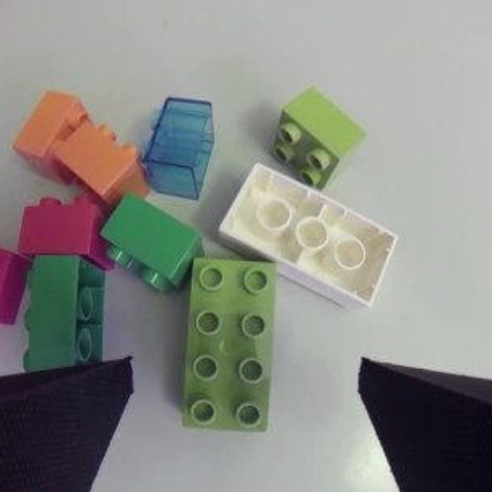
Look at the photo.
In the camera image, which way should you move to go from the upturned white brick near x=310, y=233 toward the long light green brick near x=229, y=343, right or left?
left
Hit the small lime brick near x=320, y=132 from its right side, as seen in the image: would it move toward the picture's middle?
yes
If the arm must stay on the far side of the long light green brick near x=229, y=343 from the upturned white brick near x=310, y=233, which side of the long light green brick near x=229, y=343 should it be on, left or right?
left
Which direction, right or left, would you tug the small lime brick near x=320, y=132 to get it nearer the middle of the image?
left
